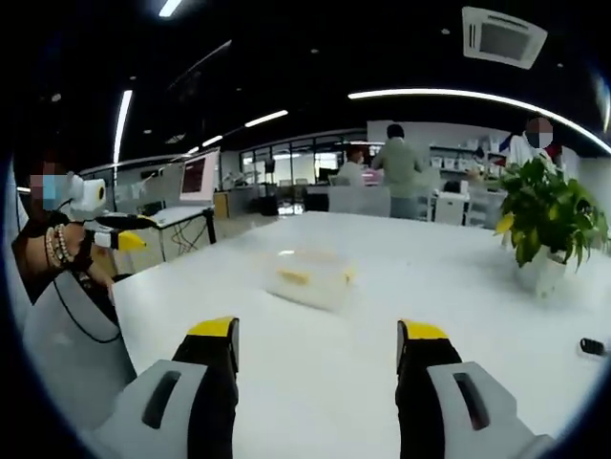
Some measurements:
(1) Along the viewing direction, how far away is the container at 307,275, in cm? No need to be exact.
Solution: 36
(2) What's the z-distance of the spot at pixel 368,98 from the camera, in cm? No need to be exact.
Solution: 407
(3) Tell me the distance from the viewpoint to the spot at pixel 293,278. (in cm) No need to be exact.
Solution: 37
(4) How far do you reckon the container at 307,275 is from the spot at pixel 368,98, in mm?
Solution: 5208
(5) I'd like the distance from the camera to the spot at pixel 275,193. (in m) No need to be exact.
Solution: 5.46
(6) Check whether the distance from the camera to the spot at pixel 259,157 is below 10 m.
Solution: Yep.
